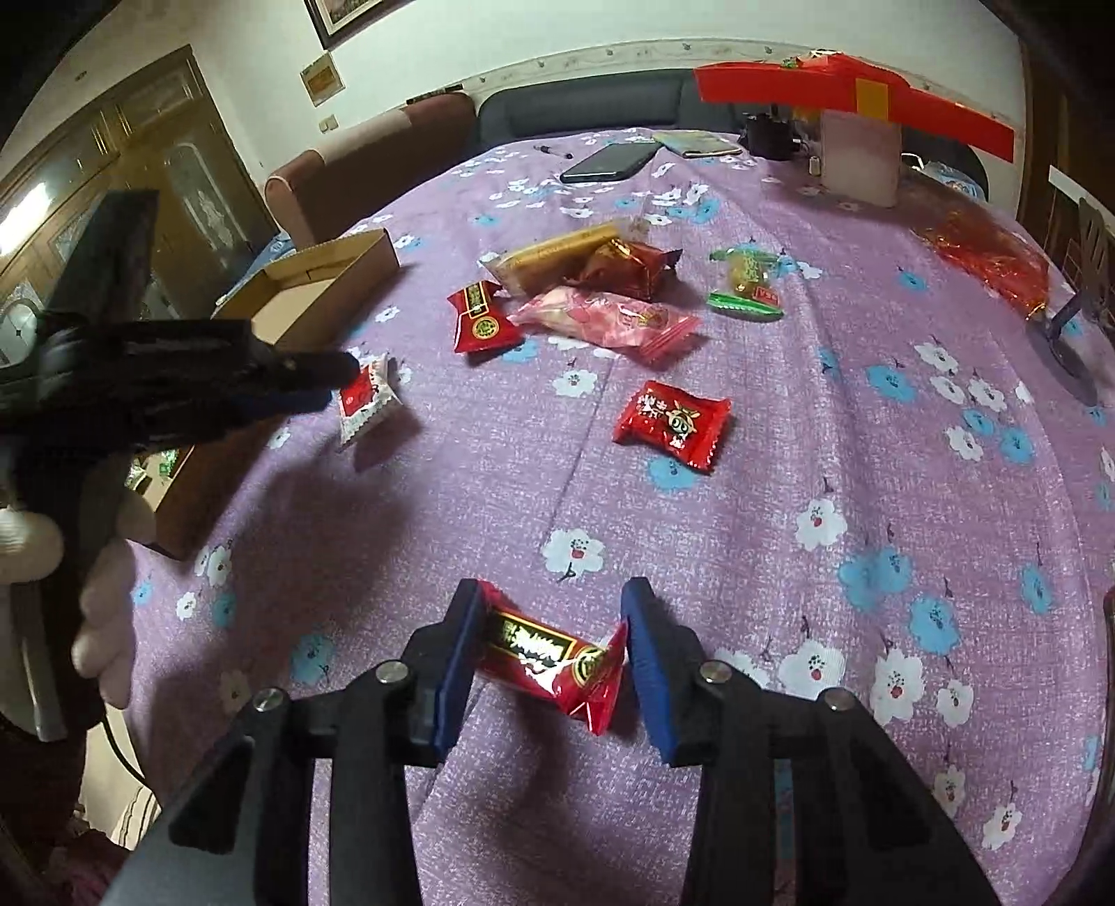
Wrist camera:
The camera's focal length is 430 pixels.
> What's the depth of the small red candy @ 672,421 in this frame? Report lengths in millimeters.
148 mm
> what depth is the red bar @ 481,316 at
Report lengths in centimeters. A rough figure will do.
22 cm
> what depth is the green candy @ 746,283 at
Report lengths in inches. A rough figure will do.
7 in
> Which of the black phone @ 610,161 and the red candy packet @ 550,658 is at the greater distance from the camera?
the black phone
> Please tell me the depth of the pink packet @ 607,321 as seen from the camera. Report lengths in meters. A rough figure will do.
0.18 m
